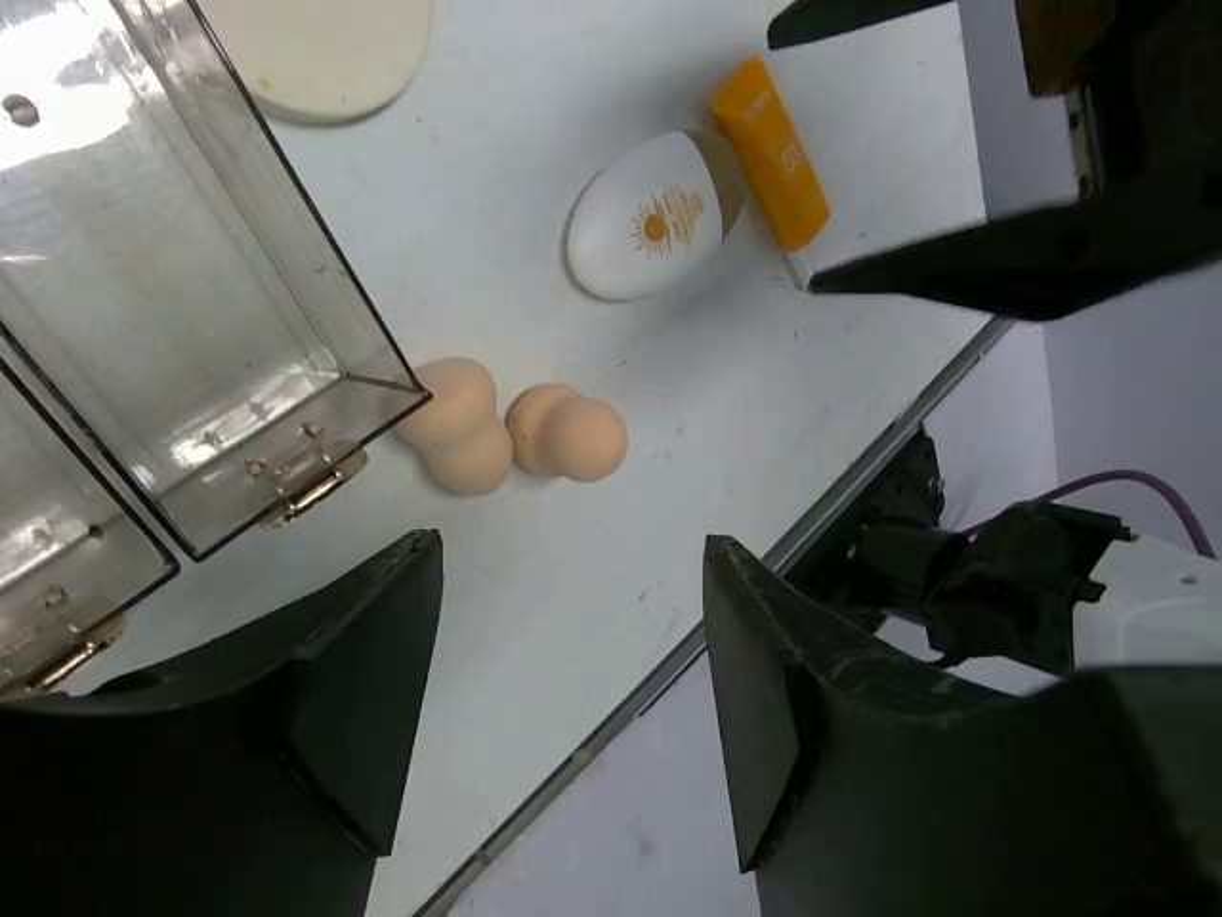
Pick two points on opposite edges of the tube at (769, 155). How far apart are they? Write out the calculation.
Actual span ≈ 9.0 cm
Endpoints: (733, 77), (809, 242)
Apparent span = √((809 - 733)² + (242 - 77)²) = 182 px
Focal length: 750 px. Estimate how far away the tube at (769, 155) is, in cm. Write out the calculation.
Distance = focal length × actual span / apparent span = 750 × 9.0 / 182 = 37.1 cm
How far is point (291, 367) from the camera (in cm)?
25.9
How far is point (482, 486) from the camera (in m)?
0.287
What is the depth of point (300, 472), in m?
0.226
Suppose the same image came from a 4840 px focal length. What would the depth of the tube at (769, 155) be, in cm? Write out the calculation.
Distance = focal length × actual span / apparent span = 4840 × 9.0 / 182 = 239.3 cm
